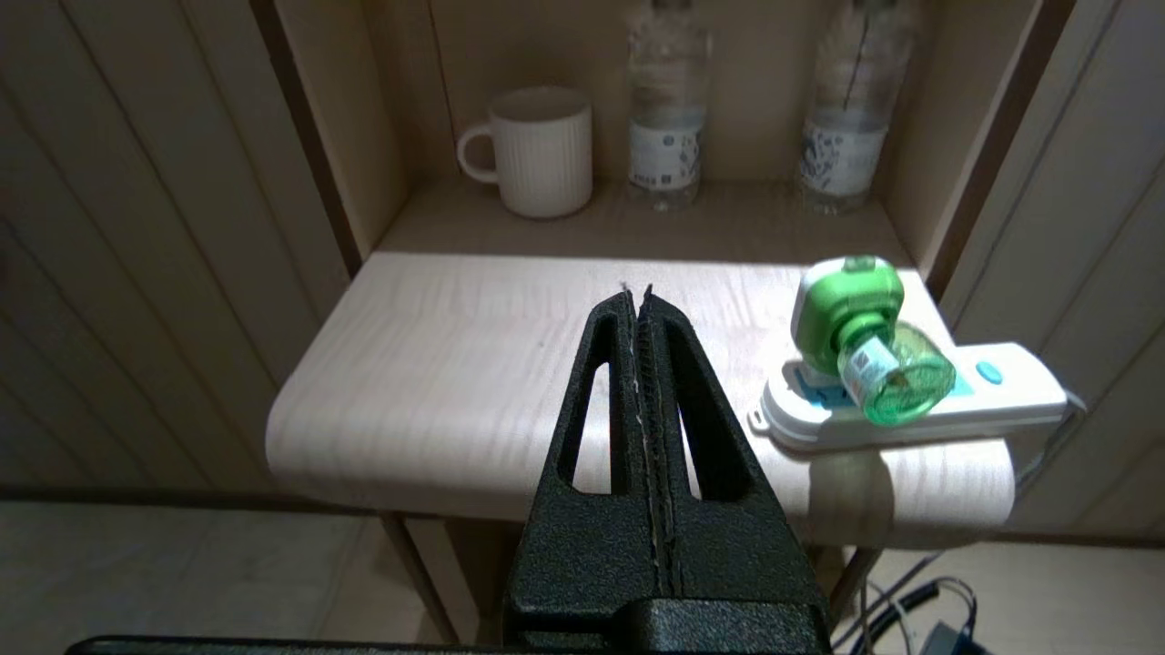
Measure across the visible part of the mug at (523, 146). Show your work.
Actual span: about 10.3 cm
Endpoints: (523, 89), (525, 216)
Apparent span = sqrt((525 - 523)^2 + (216 - 89)^2) = 127 px
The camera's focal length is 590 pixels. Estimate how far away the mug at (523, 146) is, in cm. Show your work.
Depth = focal length * actual span / apparent span = 590 * 10.3 / 127 = 47.9 cm
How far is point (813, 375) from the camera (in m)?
0.300
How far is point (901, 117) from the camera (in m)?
0.467
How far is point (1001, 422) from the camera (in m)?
0.294
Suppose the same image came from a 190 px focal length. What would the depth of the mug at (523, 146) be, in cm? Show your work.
Depth = focal length * actual span / apparent span = 190 * 10.3 / 127 = 15.4 cm
